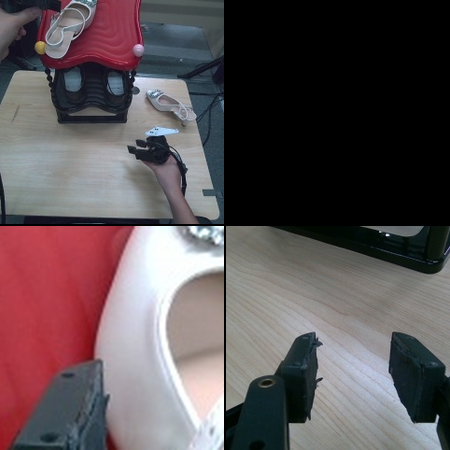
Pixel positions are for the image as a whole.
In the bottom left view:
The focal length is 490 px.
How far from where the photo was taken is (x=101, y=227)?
19.4 cm

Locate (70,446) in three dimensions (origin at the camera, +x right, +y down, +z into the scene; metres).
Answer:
(-0.006, 0.017, 0.076)

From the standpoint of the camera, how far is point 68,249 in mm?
187

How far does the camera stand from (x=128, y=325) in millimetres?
159

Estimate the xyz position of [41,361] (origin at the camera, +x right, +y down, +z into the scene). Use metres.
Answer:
(-0.025, 0.009, 0.176)

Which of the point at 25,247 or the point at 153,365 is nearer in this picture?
the point at 153,365

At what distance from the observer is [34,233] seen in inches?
7.18

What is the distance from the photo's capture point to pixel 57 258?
0.605 ft

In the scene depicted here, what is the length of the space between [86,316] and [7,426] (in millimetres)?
50

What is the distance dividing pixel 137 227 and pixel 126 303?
32 millimetres

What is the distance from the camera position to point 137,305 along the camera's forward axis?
15.9cm

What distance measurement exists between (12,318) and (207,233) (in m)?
0.073

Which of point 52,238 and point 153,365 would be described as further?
point 52,238

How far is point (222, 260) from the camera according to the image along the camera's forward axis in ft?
0.541

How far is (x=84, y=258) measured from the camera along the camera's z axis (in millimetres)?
189

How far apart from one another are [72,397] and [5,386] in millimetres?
83

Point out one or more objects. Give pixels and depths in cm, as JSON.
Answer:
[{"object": "white slingback sandal", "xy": [220, 417], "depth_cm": 10.8}]
